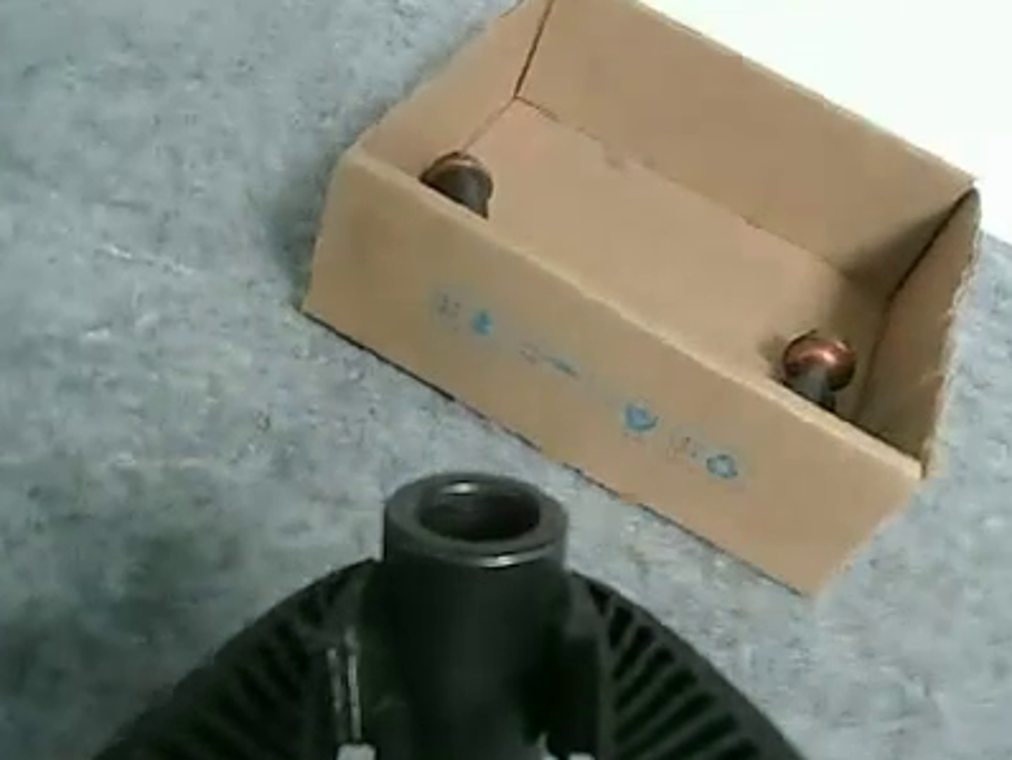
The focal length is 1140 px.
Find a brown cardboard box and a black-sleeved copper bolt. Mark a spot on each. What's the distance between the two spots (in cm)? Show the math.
Brown cardboard box: pixel (692, 214), depth: about 39.2 cm
Black-sleeved copper bolt: pixel (817, 362), depth: about 33.3 cm
Offset in the image plane: about 5.8 cm
Depth offset = 39.2 - 33.3 = 5.9 cm
Distance = sqrt(offset in the image plane^2 + depth offset^2) = sqrt(5.8^2 + 5.9^2) = 8.3 cm
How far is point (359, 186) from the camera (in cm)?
26.3
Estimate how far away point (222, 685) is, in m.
0.101
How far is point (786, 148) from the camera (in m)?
0.381
